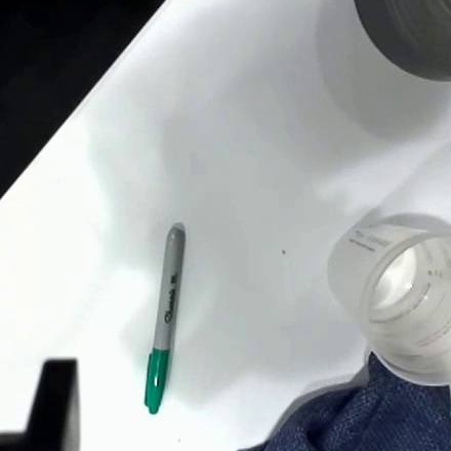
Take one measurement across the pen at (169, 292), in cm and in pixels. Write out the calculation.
True size ≈ 13.8 cm
Endpoints: (151, 413), (180, 223)
Apparent size = sqrt((180 - 151)^2 + (413 - 223)^2) = 192 px
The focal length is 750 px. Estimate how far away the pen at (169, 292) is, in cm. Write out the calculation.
Distance from the camera = focal length * true size / apparent size = 750 * 13.8 / 192 = 53.9 cm
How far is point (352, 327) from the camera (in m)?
0.554
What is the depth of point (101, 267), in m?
0.522
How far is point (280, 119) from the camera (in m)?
0.506
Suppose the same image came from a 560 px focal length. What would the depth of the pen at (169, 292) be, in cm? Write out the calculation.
Distance from the camera = focal length * true size / apparent size = 560 * 13.8 / 192 = 40.2 cm
